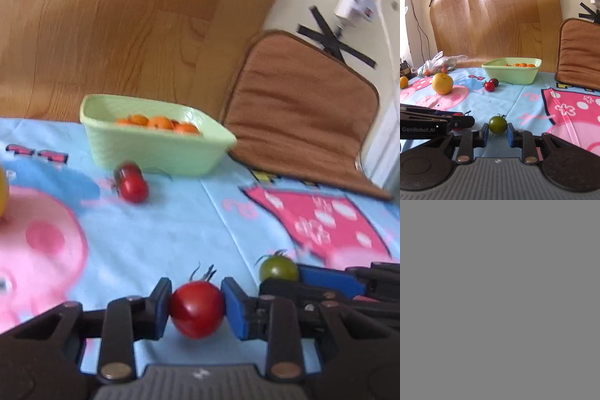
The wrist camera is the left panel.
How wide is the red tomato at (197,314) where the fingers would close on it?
0.028 m
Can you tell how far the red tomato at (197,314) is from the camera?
0.130 m
